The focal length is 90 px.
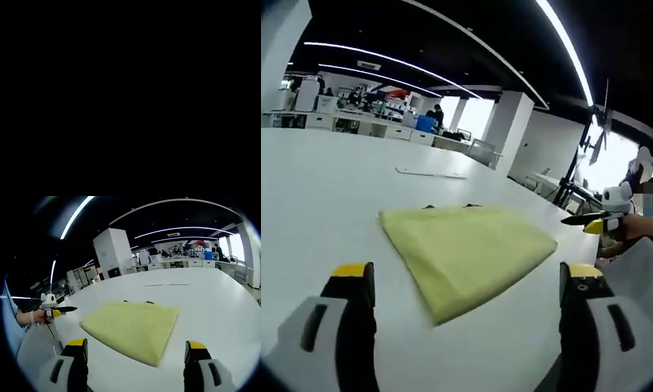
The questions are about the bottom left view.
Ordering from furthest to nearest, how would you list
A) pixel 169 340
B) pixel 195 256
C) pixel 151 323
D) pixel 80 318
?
pixel 195 256 → pixel 80 318 → pixel 151 323 → pixel 169 340

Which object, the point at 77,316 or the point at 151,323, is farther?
the point at 77,316

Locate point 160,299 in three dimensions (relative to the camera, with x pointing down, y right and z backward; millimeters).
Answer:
(-3, 102, -338)

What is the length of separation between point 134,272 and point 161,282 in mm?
2693

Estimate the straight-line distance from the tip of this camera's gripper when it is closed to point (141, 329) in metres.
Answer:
0.088

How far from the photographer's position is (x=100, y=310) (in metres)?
0.377

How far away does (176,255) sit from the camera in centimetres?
450.0

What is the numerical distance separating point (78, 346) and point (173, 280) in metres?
0.563

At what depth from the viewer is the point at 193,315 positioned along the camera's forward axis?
0.668 ft

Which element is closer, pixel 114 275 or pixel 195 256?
pixel 114 275

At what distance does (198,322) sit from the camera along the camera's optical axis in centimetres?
17.5

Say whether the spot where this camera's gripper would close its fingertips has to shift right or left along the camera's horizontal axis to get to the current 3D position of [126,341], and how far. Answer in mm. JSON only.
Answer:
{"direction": "left", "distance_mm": 31}

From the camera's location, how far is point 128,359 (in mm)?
146

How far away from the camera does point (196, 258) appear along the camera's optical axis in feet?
5.702

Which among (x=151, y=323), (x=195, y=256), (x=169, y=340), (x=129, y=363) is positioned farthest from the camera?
(x=195, y=256)

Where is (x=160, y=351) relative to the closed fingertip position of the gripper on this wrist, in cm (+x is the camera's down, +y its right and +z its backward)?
(4.6, 3.9, -1.9)

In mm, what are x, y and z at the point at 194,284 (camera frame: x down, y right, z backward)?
(-85, 316, -374)

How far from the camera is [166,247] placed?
5.201 m

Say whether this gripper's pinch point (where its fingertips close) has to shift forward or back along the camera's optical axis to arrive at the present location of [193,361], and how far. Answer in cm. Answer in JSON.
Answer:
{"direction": "back", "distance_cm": 7.7}

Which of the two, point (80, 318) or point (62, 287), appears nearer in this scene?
point (80, 318)

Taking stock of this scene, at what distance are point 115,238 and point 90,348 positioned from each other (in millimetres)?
3232

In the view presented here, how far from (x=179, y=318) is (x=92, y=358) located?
0.836ft

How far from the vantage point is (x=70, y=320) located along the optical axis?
38.6 cm

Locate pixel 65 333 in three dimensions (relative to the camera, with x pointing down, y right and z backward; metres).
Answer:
(0.149, -0.320, -0.276)

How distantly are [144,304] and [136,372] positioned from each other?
24.3 cm

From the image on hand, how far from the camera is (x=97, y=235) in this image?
2.387 m

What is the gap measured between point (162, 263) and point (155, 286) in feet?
6.918
